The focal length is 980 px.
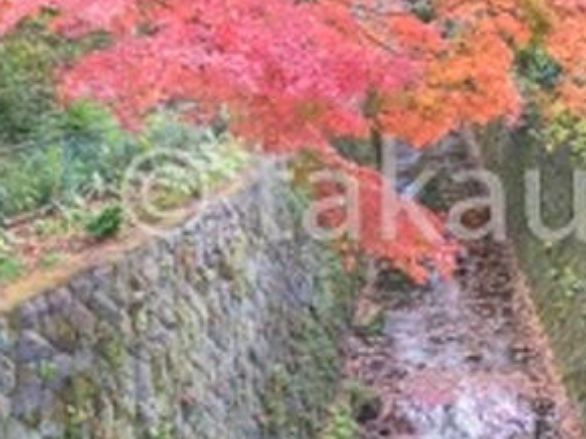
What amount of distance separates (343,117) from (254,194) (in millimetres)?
5291

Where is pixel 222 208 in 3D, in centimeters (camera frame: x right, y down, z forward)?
(-79, -13, 1148)

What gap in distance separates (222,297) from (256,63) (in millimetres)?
4502

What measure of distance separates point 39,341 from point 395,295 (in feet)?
39.8

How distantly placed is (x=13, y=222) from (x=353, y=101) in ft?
9.85

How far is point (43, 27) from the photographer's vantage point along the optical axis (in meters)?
11.5

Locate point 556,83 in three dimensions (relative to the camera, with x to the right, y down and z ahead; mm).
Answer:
(4078, -2112, 14744)

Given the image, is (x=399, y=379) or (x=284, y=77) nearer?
(x=284, y=77)

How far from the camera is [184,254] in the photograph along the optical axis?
9.72m

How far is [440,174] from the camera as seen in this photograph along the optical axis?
1078 inches

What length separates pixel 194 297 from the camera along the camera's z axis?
9777 mm

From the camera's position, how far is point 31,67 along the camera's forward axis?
11.3 m

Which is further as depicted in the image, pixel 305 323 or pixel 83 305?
pixel 305 323

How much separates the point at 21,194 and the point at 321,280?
7.00 meters

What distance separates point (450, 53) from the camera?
1008 cm

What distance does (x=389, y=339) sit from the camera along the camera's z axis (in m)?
16.0

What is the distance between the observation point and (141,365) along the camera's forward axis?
818 centimetres

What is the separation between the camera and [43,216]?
8.91m

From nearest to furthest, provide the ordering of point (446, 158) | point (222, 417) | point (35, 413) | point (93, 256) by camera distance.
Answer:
point (35, 413)
point (93, 256)
point (222, 417)
point (446, 158)

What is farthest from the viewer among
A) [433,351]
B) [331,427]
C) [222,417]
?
[433,351]

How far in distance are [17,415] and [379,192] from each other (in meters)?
5.72

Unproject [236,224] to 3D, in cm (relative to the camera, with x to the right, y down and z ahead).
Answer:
(-65, 6, 1185)

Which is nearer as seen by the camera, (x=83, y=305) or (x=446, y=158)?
(x=83, y=305)
